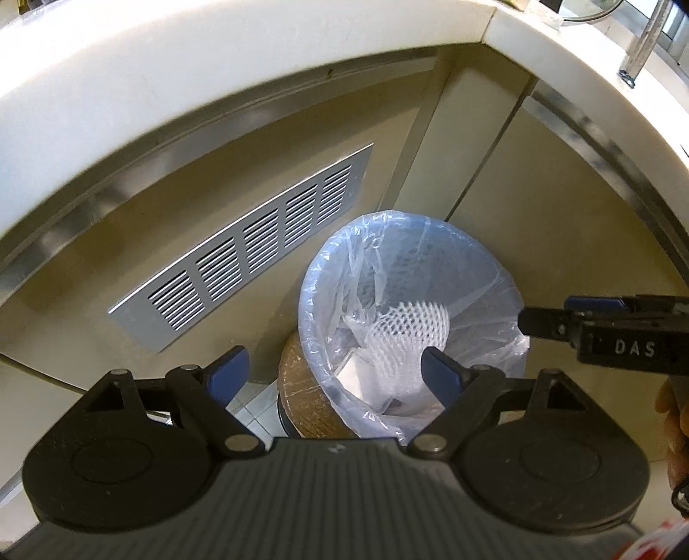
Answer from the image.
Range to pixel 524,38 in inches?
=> 6.3 inches.
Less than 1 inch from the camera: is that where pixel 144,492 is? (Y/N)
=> N.
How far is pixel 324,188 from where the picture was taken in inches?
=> 9.5 inches.
